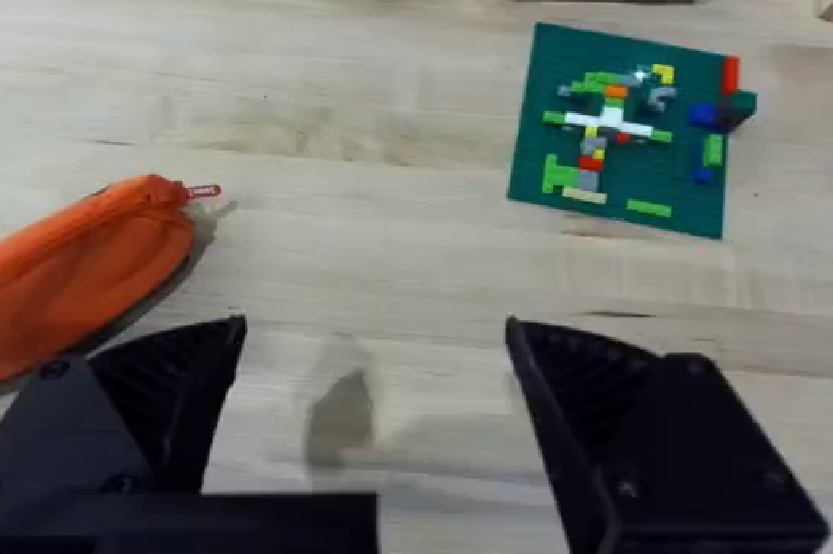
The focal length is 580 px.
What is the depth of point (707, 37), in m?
0.484
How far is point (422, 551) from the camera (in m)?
0.383
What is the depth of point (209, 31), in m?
0.488
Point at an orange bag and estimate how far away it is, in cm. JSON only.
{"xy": [61, 277], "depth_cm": 36.5}
